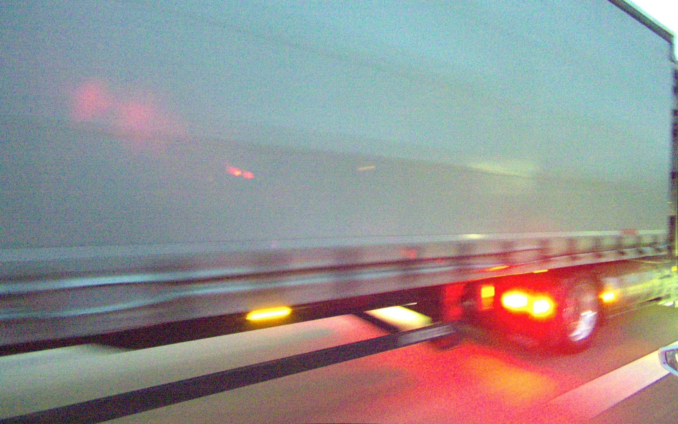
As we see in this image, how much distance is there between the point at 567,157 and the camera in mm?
3613

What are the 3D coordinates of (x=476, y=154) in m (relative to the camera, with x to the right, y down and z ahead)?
(1.12, -0.48, 2.88)

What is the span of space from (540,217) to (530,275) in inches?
26.2

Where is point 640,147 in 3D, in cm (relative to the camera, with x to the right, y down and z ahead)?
(389, -84, 453)

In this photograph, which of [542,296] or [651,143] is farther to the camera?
[651,143]

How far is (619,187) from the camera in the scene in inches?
165

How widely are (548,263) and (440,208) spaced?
1.55m

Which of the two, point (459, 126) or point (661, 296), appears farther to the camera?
point (661, 296)

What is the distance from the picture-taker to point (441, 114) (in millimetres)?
2664

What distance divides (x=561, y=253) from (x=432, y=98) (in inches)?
85.1

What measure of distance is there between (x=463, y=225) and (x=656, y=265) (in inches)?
171

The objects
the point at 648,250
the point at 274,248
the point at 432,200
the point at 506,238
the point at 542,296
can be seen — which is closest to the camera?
the point at 274,248

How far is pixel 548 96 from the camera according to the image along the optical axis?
11.0 ft

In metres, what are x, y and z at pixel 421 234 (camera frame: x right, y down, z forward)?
(0.57, 0.13, 2.46)

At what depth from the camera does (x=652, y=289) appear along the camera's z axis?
5.03m

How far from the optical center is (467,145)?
111 inches

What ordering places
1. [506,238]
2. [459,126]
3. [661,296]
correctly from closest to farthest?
[459,126]
[506,238]
[661,296]

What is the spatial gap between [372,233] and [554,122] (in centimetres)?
248

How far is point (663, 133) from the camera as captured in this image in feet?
16.7

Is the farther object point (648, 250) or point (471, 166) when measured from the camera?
point (648, 250)

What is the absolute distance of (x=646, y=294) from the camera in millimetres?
4788

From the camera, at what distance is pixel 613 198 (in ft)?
13.6

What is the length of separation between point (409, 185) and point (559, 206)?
1.96m
